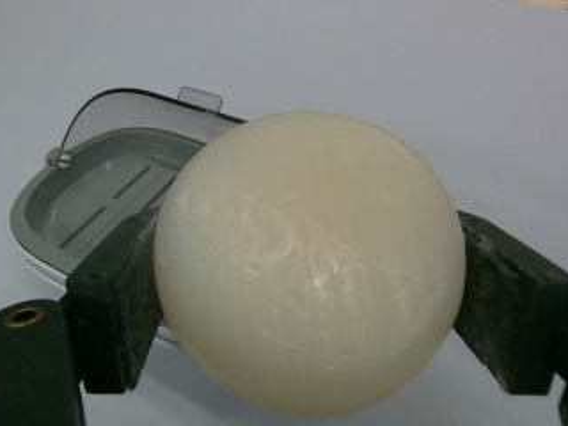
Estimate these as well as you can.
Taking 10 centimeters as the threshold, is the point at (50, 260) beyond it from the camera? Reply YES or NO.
YES.

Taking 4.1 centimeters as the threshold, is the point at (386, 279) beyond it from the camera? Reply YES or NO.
YES.

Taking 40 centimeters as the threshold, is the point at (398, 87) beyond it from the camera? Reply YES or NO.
NO.

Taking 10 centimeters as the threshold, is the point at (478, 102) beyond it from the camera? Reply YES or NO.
YES.

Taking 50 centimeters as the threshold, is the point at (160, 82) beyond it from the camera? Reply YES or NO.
NO.

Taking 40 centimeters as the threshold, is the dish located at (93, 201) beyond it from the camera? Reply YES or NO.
NO.

